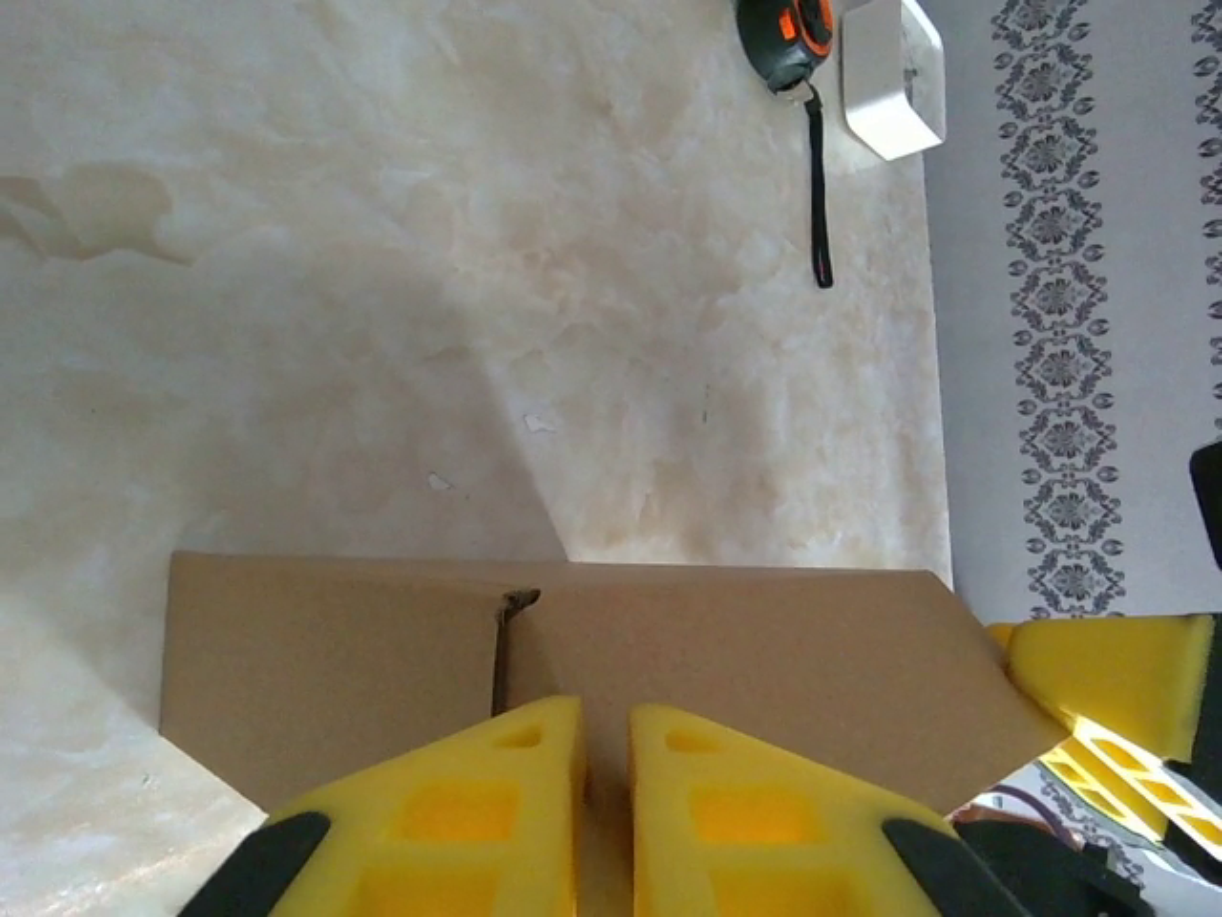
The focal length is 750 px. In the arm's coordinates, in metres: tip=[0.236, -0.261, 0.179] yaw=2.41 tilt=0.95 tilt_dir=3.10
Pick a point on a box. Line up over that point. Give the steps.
Box: pixel (764, 652)
Where the gripper would land: (404, 686)
Error right in the image ~ 0.049 m
Error up in the image ~ 0.005 m
Image right, in the arm's axes = (cos(yaw), sin(yaw)) = (cos(2.41), sin(2.41)) = (-0.744, 0.668)
Image up, in the arm's axes = (-sin(yaw), cos(yaw)) = (-0.668, -0.744)
Move = error right * image right + error up * image up = 0.049 * (-0.744, 0.668) + 0.005 * (-0.668, -0.744) = (-0.040, 0.029) m
Target = tip + move = (0.236, -0.261) + (-0.040, 0.029) = (0.196, -0.232) m
Length of the move = sqrt((-0.040)**2 + 0.029**2) = 0.049 m
Lined up before moving (within 0.02 m)? 0.049 >= 0.02, so no
